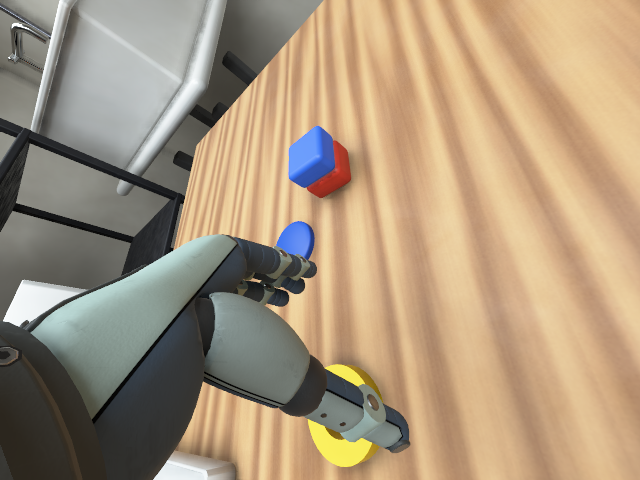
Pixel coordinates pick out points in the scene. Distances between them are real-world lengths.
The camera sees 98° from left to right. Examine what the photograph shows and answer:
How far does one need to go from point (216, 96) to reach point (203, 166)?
1700mm

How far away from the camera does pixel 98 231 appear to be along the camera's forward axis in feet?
5.349

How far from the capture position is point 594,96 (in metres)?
0.180

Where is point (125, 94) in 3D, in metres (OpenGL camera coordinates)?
(-0.766, 0.573, -1.093)

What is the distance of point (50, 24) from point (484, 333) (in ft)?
8.491

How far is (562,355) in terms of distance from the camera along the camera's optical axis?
0.152 meters

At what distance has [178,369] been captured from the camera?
0.060m

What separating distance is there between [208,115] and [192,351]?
6.942ft

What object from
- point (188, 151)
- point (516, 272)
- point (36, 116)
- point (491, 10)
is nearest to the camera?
point (516, 272)

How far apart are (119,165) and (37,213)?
51.4 cm

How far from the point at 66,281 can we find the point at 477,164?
88.36 inches

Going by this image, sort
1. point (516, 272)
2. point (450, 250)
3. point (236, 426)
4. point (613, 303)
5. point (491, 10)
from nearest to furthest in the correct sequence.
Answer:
1. point (613, 303)
2. point (516, 272)
3. point (450, 250)
4. point (491, 10)
5. point (236, 426)

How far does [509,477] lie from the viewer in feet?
0.495

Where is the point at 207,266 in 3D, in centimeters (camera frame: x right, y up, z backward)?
(-3.6, -0.9, -9.0)

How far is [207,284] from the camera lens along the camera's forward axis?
8.4 centimetres

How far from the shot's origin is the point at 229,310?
76mm

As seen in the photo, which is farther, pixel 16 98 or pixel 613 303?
pixel 16 98

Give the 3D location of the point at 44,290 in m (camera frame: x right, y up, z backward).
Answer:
(-0.797, -0.146, -0.803)

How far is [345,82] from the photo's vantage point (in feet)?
1.260

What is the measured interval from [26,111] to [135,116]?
137.5 centimetres

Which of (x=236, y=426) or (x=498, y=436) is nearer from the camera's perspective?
(x=498, y=436)

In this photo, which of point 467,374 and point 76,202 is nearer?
point 467,374

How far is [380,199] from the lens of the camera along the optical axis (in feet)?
0.902
